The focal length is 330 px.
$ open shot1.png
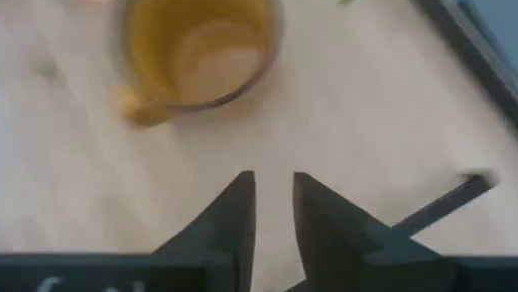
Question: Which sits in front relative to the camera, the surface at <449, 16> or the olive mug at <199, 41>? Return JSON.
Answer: {"answer": "olive mug at <199, 41>"}

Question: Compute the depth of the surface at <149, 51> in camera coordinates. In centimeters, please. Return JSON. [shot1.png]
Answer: {"answer_cm": 24.7}

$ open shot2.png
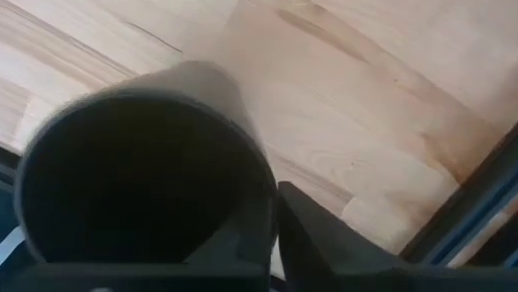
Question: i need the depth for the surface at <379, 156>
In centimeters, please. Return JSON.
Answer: {"answer_cm": 23.7}

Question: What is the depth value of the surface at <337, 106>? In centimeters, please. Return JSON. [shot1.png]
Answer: {"answer_cm": 42.5}

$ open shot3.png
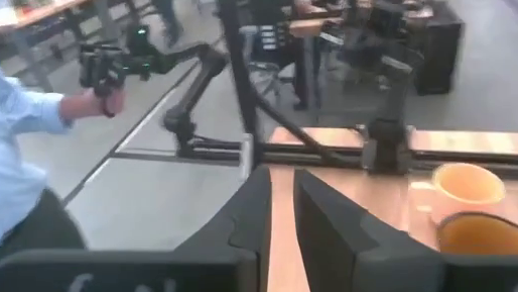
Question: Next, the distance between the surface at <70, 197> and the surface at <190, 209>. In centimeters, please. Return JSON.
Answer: {"answer_cm": 105.5}

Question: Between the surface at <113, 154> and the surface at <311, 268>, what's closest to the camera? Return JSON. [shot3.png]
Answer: {"answer": "surface at <311, 268>"}

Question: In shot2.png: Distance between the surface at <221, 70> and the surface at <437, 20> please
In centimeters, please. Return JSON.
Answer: {"answer_cm": 13.9}

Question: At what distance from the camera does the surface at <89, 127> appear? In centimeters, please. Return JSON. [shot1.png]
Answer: {"answer_cm": 45.7}

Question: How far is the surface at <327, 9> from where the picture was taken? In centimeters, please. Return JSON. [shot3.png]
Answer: {"answer_cm": 218.7}

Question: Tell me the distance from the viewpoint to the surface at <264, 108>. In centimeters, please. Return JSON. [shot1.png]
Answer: {"answer_cm": 43.5}

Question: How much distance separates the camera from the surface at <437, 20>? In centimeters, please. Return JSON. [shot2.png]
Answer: {"answer_cm": 20.4}

